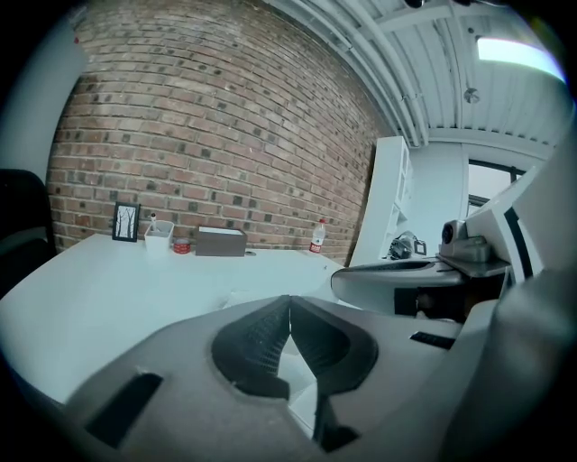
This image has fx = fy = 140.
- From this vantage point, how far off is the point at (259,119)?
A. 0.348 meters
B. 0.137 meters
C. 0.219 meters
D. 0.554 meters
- D. 0.554 meters
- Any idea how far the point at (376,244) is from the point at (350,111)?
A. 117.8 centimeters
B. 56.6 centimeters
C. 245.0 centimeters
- A. 117.8 centimeters
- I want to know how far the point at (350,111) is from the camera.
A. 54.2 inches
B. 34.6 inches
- B. 34.6 inches
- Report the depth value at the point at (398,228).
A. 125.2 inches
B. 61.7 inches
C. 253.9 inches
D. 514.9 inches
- B. 61.7 inches
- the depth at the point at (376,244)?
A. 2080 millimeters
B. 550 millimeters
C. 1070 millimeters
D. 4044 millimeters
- C. 1070 millimeters
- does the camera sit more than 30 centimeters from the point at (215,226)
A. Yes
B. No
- A. Yes
